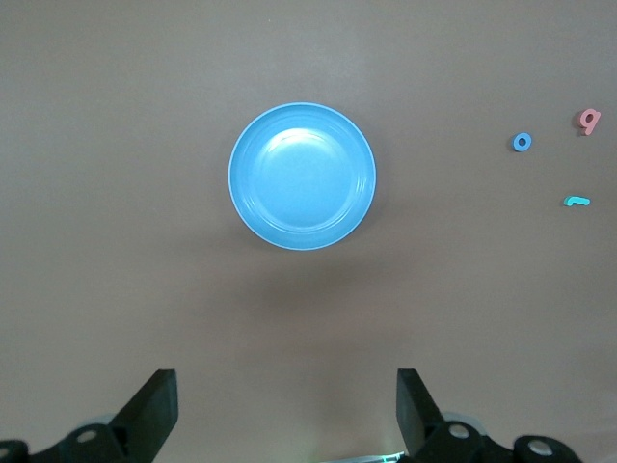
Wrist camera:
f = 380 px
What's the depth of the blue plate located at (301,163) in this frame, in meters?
I'd say 0.512 m.
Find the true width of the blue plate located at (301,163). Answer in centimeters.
Somewhere near 19.6 cm.
